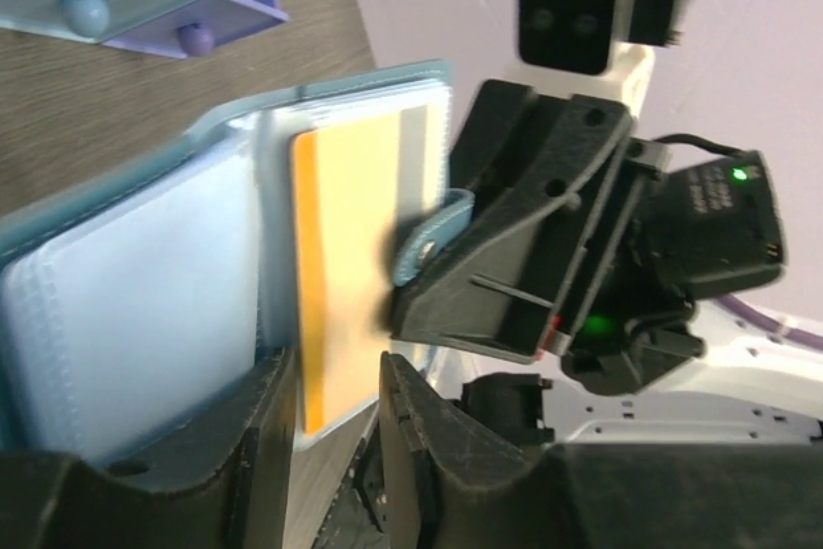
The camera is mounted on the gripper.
TCP lateral offset to the blue wallet at (11,337)	4.7 cm to the left
the blue wallet at (11,337) camera range	8.5 cm
